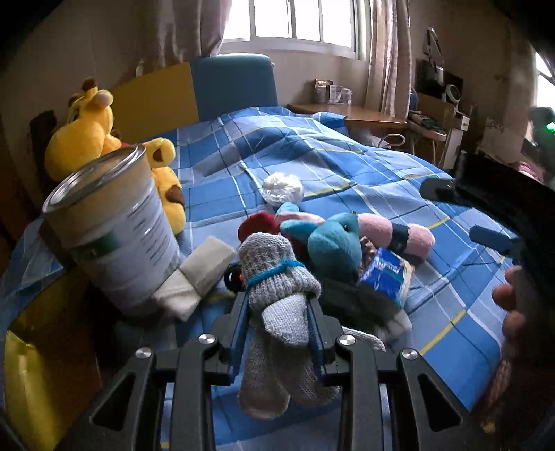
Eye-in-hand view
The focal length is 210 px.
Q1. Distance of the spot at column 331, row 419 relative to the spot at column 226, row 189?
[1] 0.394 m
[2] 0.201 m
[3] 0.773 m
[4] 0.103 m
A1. [1] 0.394 m

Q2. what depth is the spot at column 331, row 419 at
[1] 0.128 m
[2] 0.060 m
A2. [1] 0.128 m

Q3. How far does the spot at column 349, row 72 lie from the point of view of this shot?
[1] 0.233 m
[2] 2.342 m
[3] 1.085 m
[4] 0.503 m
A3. [3] 1.085 m

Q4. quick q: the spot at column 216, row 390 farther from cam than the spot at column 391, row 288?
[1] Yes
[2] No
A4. [2] No

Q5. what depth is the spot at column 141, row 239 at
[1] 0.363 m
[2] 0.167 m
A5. [2] 0.167 m

